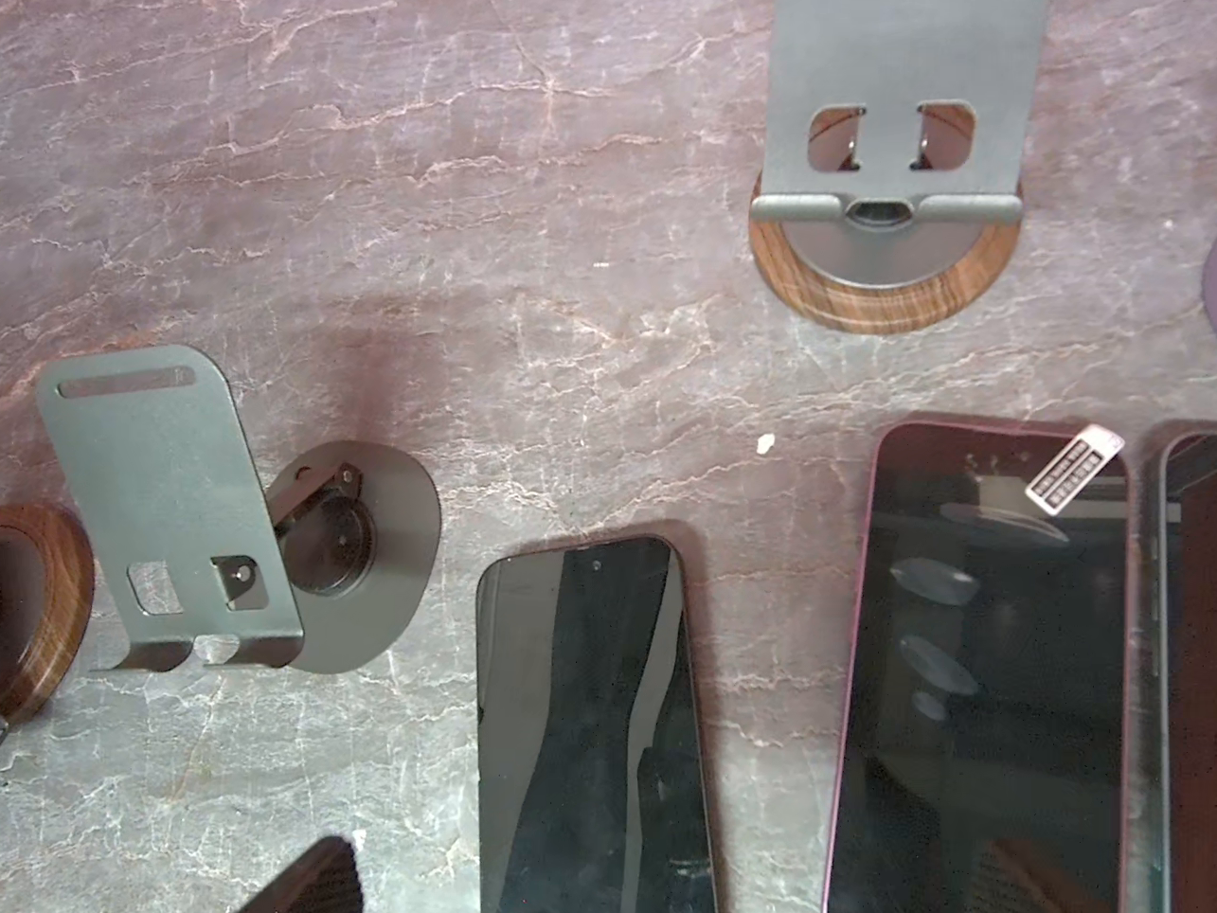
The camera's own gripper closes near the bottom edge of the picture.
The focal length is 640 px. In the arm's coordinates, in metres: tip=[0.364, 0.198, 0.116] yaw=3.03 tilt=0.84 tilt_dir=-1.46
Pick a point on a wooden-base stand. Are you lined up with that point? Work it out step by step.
Wooden-base stand: at (44, 611)
Going straight down, the gripper lands at: (735, 815)
Offset right in the picture ≈ -0.265 m
Offset up in the picture ≈ 0.067 m
Picture right, in the arm's axes = (cos(yaw), sin(yaw)) = (cos(3.03), sin(3.03)) = (-0.994, 0.111)
Picture up, in the arm's axes = (-sin(yaw), cos(yaw)) = (-0.111, -0.994)
Move = offset right × picture right + offset up × picture up = -0.265 × (-0.994, 0.111) + 0.067 × (-0.111, -0.994) = (0.256, -0.096) m
New position = tip + move = (0.364, 0.198) + (0.256, -0.096) = (0.620, 0.102) m
Length of the move = √(0.256² + (-0.096)²) = 0.273 m
Lined up (within 0.02 m)? 0.273 ≥ 0.02, so no
